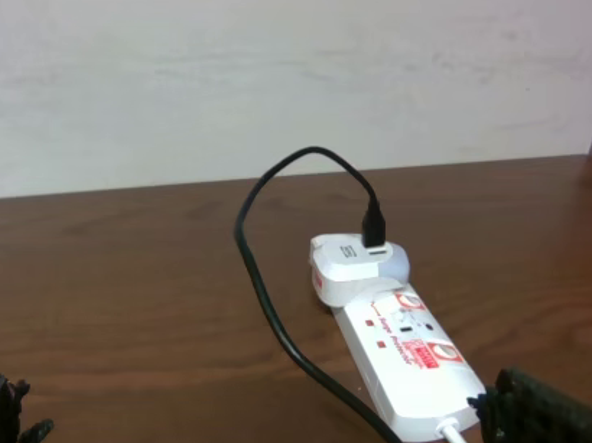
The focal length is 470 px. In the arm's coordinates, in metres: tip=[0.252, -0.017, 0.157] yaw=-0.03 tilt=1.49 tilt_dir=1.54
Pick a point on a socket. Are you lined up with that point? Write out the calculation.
Socket: at (399, 354)
Where the gripper would land if lowered vertically: below the picture
Gap right in the picture ≈ 0.091 m
Gap up in the picture ≈ 0.160 m
Picture right, in the arm's axes = (cos(yaw), sin(yaw)) = (cos(-0.03), sin(-0.03)) = (1.000, -0.030)
Picture up, in the arm's axes = (-sin(yaw), cos(yaw)) = (0.030, 1.000)
Move = gap right × picture right + gap up × picture up = 0.091 × (1.000, -0.030) + 0.160 × (0.030, 1.000) = (0.096, 0.157) m
Target = tip + move = (0.252, -0.017) + (0.096, 0.157) = (0.348, 0.140) m
Distance to move = √(0.096² + 0.157²) = 0.184 m
Lined up (within 0.02 m)? 0.184 ≥ 0.02, so no
